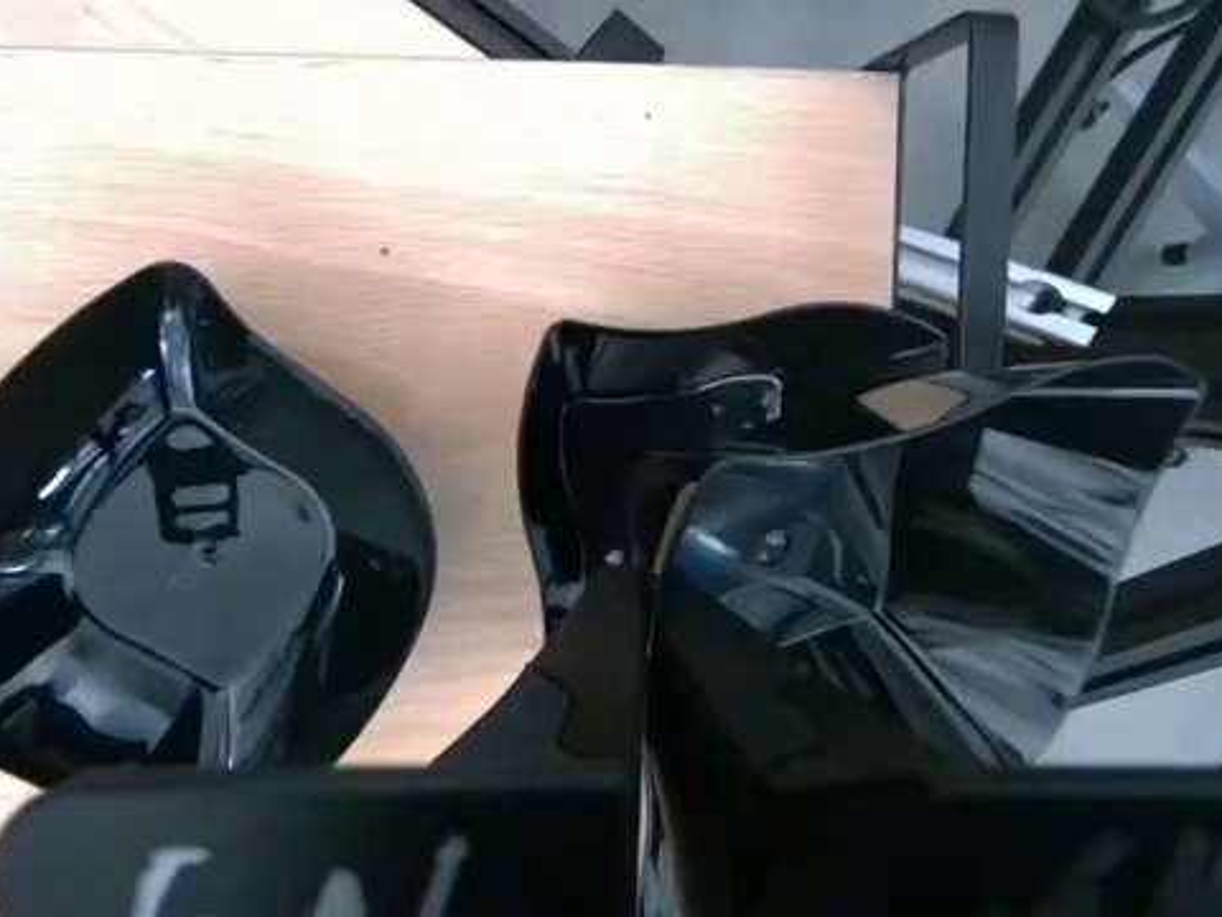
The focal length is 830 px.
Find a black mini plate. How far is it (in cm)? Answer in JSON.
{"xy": [164, 564], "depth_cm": 14.5}
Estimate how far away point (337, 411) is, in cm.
15.0
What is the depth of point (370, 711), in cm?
16.2
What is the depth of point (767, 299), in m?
0.19
